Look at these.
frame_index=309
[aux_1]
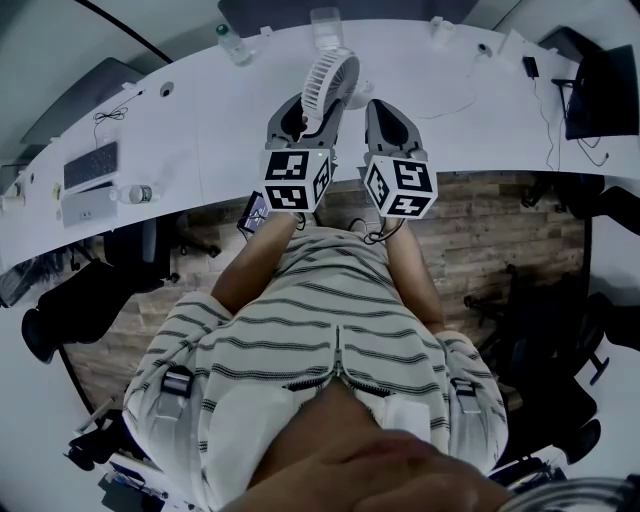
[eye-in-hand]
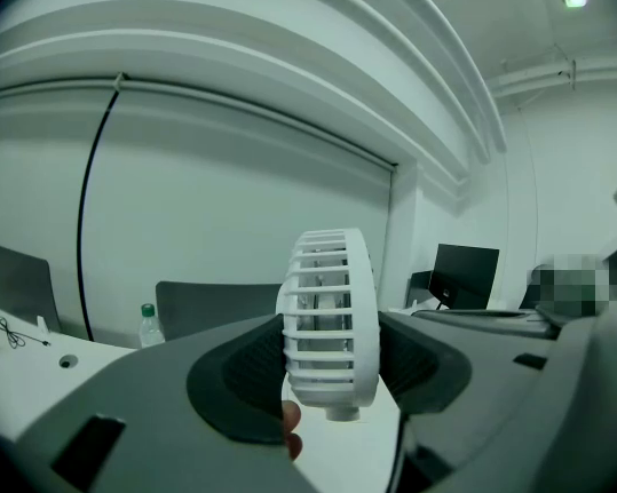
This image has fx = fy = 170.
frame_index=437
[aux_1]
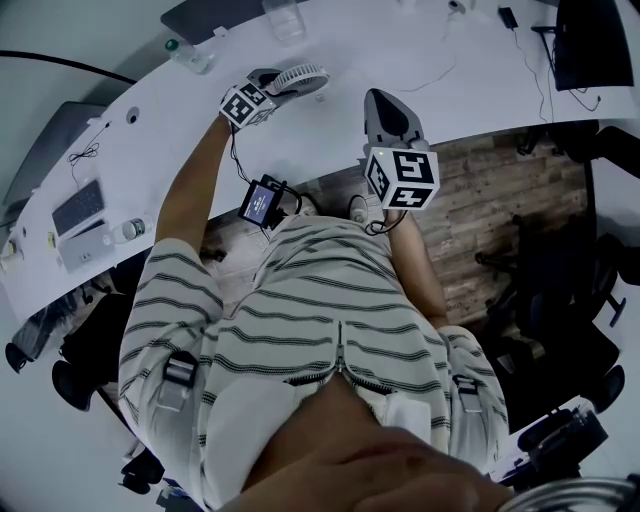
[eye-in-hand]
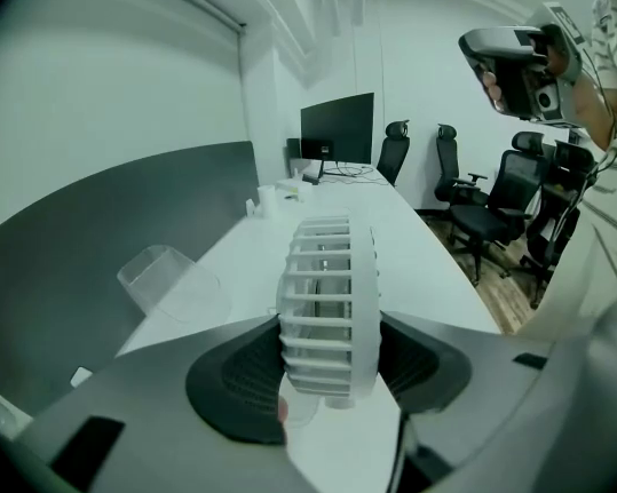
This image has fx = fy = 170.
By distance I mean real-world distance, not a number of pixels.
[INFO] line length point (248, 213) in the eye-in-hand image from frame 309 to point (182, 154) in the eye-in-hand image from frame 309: 39 cm
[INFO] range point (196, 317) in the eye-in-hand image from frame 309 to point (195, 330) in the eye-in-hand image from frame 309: 5 cm
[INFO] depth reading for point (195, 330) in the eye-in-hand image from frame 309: 47 cm
